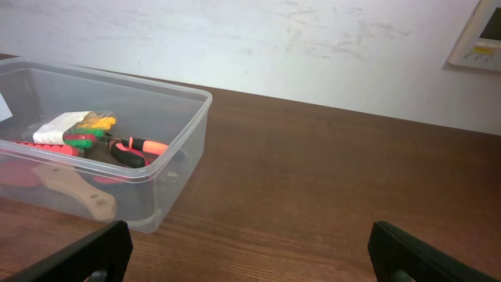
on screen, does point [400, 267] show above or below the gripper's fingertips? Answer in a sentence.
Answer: Point [400, 267] appears below the gripper's fingertips in the image.
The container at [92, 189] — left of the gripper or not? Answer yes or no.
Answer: Yes
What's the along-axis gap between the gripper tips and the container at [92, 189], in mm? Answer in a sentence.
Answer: Only counting the approach direction, the container at [92, 189] is forward of the fingertip plane by 123mm.
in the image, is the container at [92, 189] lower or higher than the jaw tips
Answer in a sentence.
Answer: The container at [92, 189] is higher in the image.
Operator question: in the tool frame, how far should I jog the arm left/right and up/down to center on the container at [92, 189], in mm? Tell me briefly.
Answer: Move the gripper 146mm left and 69mm down.
